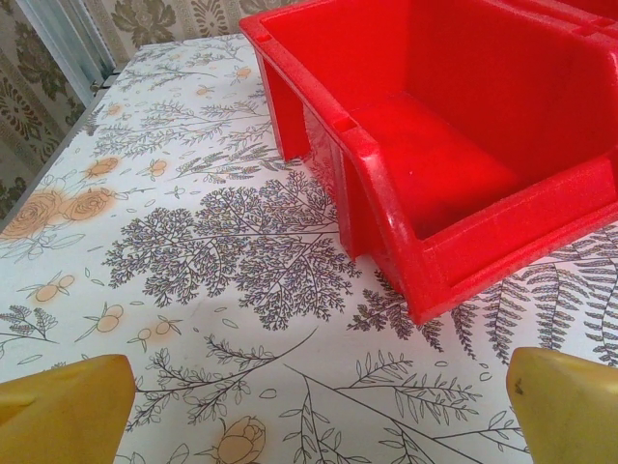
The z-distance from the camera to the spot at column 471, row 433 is 13.6 centimeters.
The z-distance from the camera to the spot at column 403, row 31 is 24.6 centimeters.
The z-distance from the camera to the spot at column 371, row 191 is 12.7 centimeters.
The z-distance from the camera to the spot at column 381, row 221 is 12.9 centimeters.
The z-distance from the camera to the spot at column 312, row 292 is 18.3 centimeters.
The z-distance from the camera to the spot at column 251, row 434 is 14.5 centimeters.
